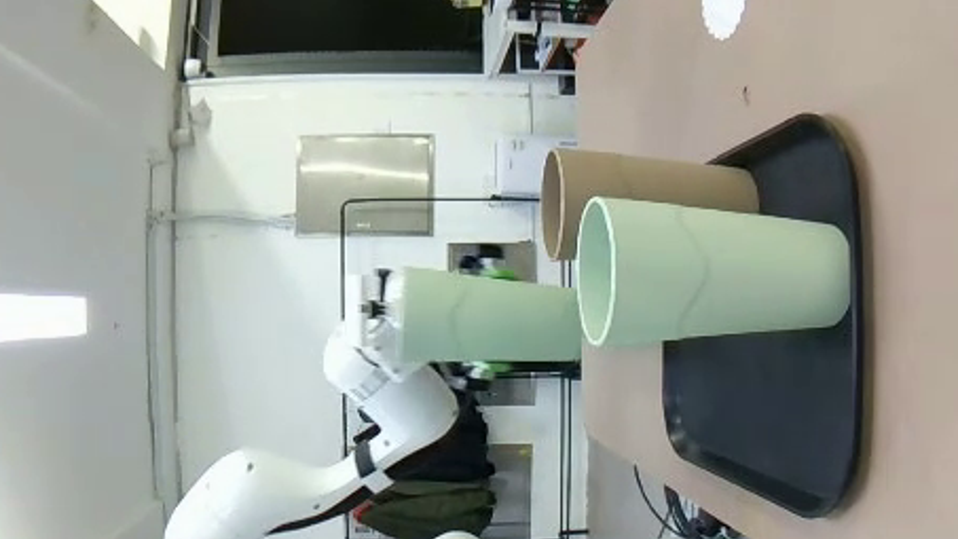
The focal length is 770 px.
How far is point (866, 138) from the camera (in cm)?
39.4
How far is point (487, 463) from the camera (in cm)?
394.5
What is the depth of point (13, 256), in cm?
266.8
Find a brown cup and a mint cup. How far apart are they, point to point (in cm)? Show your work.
Brown cup: pixel (580, 176), depth ~ 52.1 cm
Mint cup: pixel (669, 271), depth ~ 39.7 cm
Gap in the image plane ~ 8.8 cm
Depth gap = 52.1 - 39.7 = 12.4 cm
Distance = sqrt(gap in the image plane**2 + depth gap**2) = sqrt(8.8**2 + 12.4**2) = 15.2 cm
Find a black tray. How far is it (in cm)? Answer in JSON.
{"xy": [764, 409], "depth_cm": 54.5}
